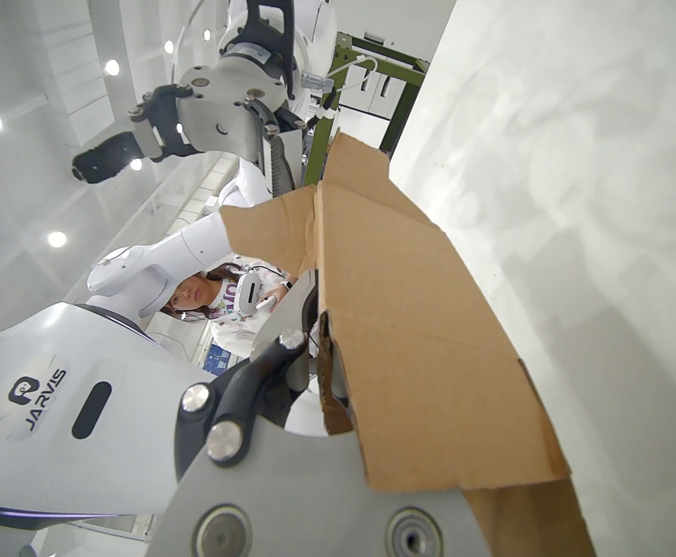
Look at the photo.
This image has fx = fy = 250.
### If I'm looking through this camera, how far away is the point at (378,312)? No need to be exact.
8 centimetres

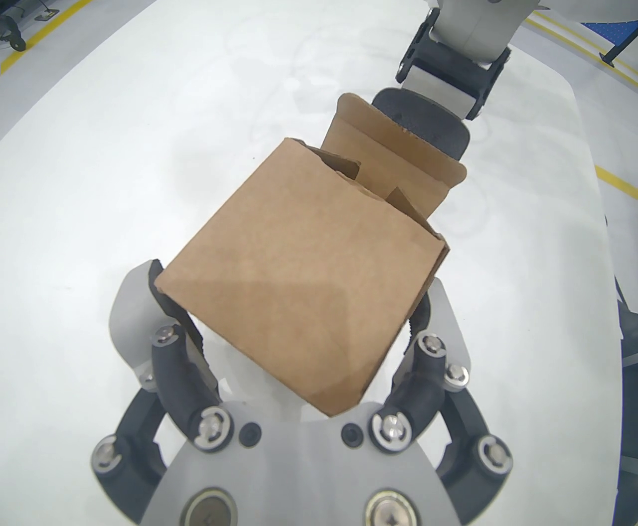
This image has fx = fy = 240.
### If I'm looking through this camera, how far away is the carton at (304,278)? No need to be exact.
9 centimetres

